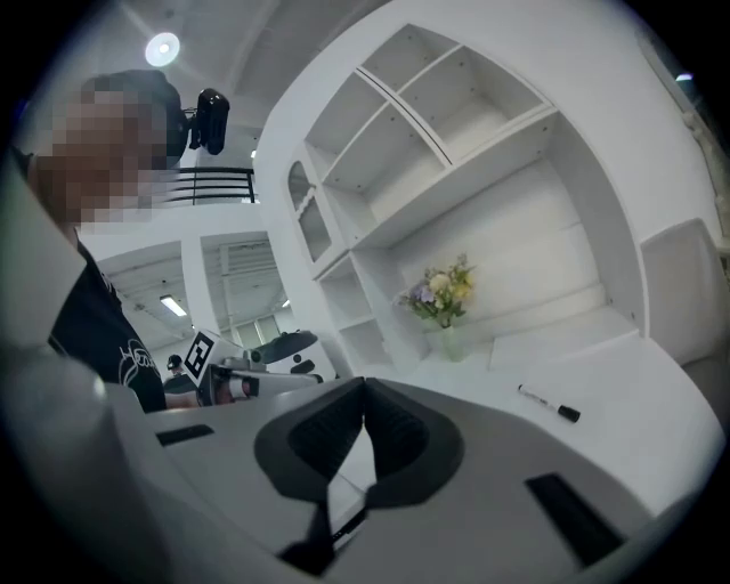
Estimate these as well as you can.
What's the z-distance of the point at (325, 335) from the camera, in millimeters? 1379 millimeters
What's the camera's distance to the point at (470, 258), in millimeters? 547 millimeters
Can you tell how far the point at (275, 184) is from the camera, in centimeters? 147.5 centimeters
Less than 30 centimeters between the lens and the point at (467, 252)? No
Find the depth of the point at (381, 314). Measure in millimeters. 596 millimeters
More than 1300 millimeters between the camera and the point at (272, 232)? Yes
